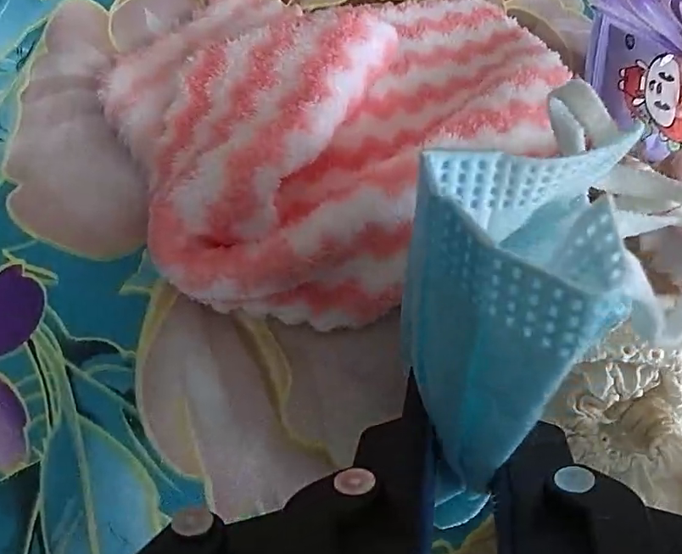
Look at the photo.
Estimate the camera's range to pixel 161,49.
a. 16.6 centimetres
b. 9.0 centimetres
a
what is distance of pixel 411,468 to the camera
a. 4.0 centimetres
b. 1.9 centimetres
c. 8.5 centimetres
c
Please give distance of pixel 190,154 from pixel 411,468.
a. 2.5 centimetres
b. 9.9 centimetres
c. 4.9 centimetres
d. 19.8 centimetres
b
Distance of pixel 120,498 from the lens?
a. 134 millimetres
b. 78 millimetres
a
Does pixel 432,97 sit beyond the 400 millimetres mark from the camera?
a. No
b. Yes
a
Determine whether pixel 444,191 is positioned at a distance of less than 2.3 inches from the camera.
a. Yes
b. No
b
